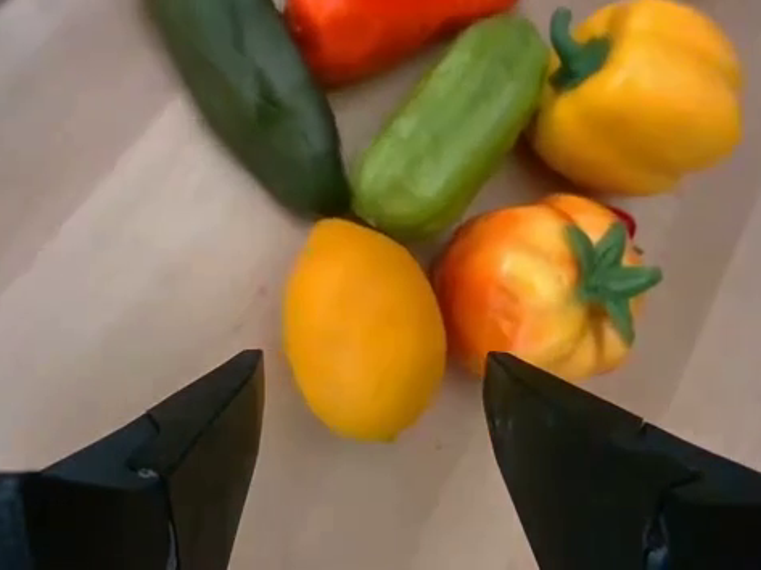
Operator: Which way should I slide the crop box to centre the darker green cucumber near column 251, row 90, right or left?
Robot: left
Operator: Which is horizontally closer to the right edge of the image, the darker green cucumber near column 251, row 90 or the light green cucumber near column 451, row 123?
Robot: the light green cucumber
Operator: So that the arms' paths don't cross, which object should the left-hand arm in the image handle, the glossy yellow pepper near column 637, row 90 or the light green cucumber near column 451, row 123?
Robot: the light green cucumber
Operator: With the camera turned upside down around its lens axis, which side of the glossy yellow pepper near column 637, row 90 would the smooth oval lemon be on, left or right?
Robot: right
